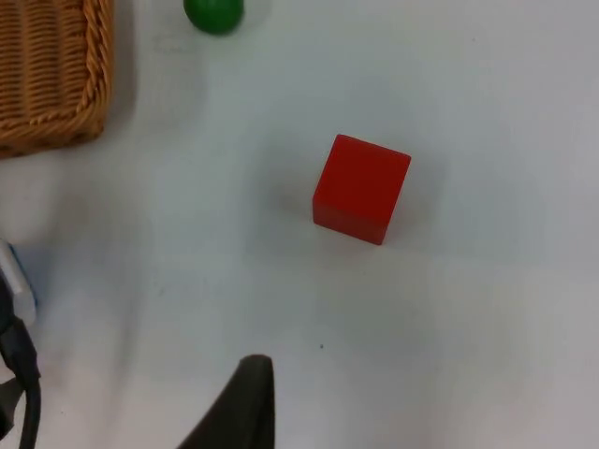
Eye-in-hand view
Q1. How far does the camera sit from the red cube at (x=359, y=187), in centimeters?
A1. The camera is 34.4 centimeters from the red cube at (x=359, y=187).

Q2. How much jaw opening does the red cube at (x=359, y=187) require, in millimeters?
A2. Roughly 49 millimeters.

